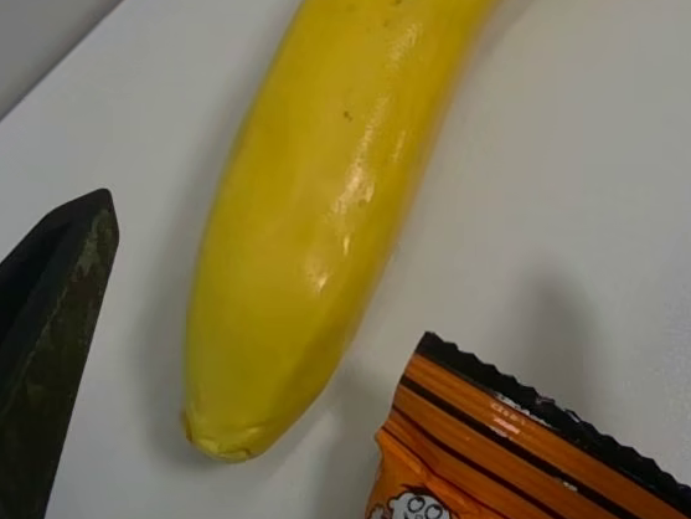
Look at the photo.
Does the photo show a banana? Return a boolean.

true

